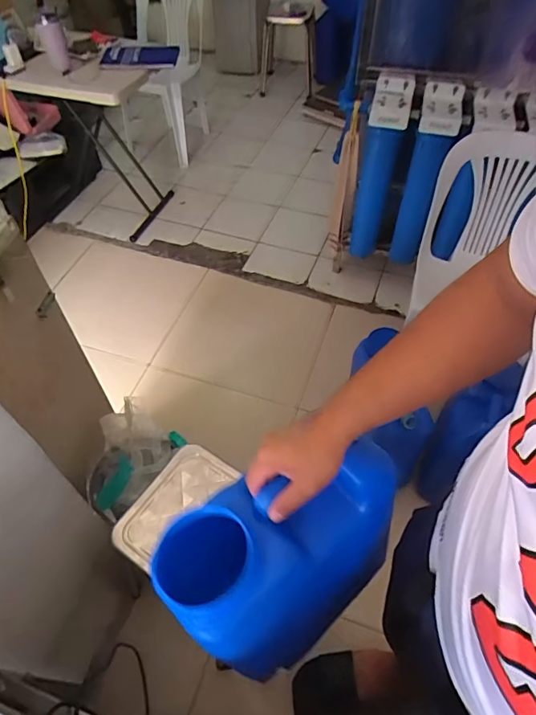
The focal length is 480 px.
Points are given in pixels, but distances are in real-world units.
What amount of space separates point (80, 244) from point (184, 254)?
539 mm

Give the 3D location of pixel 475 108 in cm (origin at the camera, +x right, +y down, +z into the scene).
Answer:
(61.5, -73.6, 141.1)

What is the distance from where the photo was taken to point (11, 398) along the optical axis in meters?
0.993

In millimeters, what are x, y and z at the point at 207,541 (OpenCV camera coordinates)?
(-74, 225, 580)

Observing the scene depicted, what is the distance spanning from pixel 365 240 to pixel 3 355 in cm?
142.0

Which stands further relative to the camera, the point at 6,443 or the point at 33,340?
the point at 33,340

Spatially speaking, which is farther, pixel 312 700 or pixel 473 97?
pixel 473 97

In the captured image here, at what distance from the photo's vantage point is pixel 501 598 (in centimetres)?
30.8

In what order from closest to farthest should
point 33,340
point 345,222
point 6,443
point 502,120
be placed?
point 6,443, point 33,340, point 502,120, point 345,222

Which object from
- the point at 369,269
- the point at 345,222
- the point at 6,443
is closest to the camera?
the point at 6,443

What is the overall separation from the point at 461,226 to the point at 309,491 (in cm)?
129.8

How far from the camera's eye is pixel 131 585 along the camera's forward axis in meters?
1.391

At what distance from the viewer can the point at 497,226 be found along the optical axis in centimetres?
150.3

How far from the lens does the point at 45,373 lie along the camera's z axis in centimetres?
109.2

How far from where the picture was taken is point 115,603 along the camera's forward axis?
135.2cm

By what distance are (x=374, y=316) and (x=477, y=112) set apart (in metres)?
0.801

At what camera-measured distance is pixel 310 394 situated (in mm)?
1800

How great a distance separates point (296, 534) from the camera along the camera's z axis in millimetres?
575

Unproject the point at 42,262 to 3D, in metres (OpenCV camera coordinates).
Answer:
(-1.070, -0.452, 2.263)

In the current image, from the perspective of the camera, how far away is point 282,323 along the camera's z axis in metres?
2.154

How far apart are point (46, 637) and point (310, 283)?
1626 mm

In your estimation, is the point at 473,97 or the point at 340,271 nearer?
the point at 473,97

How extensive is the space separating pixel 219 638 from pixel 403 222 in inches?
61.90
